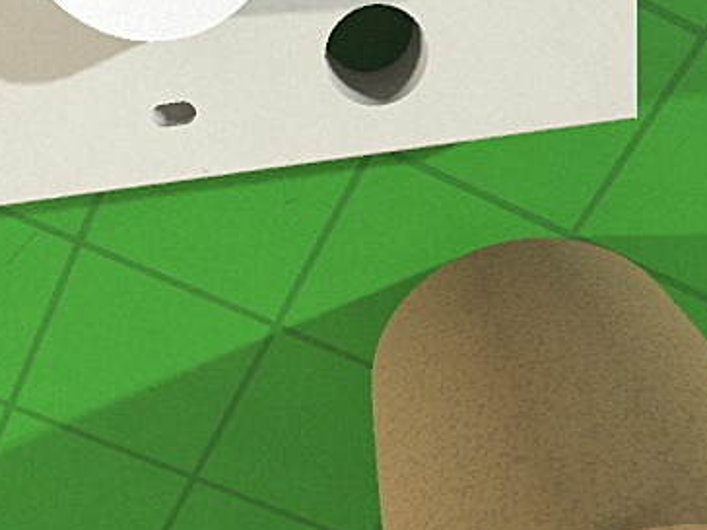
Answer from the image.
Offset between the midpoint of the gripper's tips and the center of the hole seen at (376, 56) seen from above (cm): 5
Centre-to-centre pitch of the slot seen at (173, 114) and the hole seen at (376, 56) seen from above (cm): 4
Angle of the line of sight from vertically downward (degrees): 26
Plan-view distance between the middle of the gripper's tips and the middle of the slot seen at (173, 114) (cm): 5
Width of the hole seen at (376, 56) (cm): 2
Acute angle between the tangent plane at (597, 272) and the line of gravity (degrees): 2
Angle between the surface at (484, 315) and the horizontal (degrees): 89
